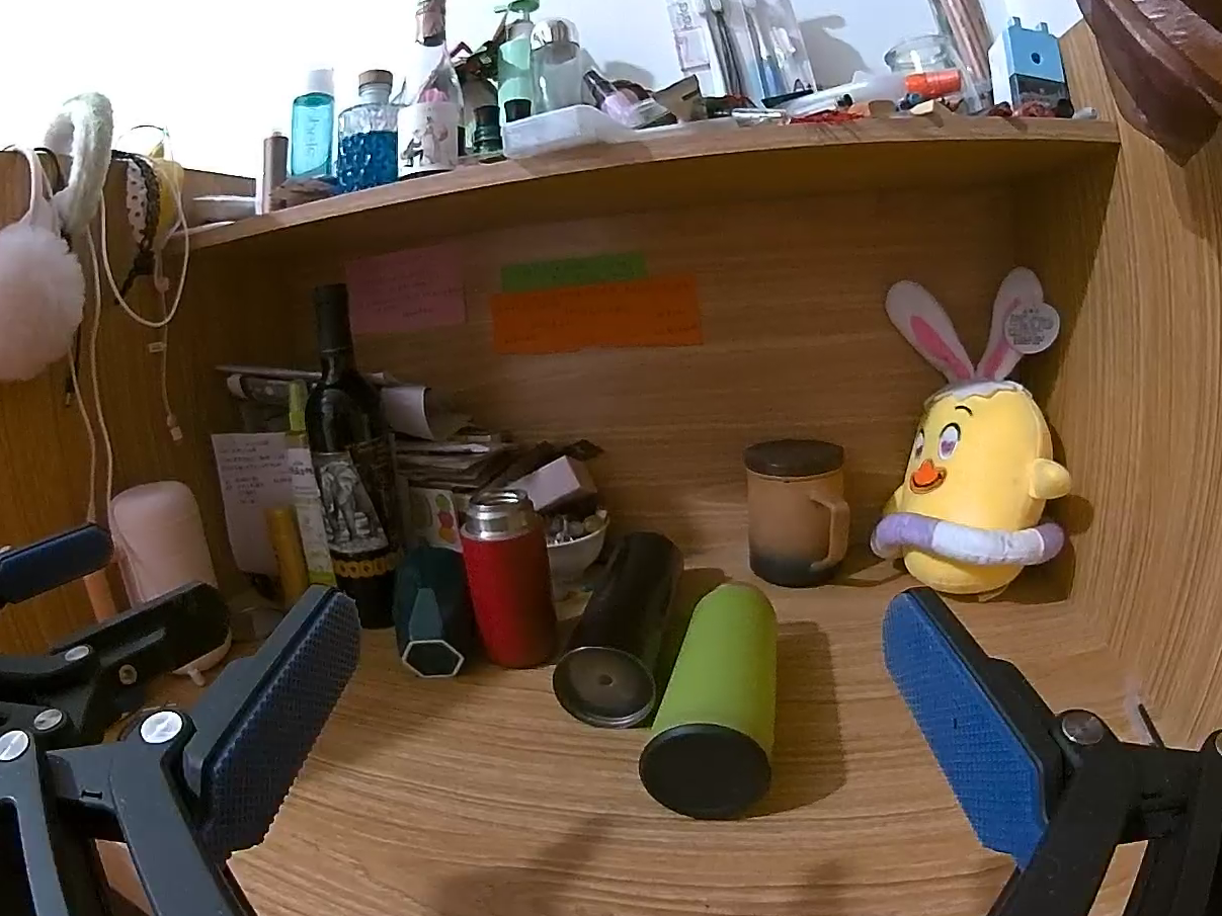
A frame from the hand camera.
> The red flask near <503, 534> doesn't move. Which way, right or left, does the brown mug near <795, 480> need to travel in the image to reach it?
Left.
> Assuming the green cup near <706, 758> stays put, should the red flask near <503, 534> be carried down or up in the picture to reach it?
Down.
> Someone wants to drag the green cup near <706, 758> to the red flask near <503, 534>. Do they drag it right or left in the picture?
Left.
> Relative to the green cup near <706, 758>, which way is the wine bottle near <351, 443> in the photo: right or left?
Left.
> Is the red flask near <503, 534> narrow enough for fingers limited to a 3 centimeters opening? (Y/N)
N.
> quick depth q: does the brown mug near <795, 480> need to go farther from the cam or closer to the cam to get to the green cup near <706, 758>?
Closer.
